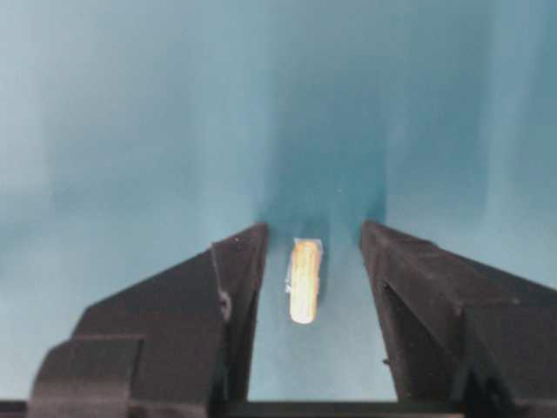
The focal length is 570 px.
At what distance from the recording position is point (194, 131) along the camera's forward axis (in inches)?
5.68

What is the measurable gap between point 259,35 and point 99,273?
75 millimetres

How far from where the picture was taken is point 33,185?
5.80 inches

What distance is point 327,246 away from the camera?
0.499 feet

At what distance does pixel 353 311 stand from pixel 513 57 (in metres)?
0.078

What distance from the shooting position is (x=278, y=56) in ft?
0.461

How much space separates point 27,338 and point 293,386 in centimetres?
7.6

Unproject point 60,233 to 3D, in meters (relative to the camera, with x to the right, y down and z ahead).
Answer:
(-0.057, 0.005, 0.150)

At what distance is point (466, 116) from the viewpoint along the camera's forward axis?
14.5 centimetres

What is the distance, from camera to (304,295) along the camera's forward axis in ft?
0.476

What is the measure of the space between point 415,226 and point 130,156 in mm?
77

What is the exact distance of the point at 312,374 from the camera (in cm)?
16.2

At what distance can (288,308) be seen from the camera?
0.157 meters

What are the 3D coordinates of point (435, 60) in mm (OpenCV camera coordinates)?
(40, -39, 141)

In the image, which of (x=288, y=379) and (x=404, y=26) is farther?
(x=288, y=379)

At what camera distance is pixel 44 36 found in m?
0.139

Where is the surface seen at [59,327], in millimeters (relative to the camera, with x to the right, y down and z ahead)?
(-59, 31, 156)

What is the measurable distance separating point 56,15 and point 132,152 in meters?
0.038

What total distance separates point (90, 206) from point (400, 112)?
84 mm
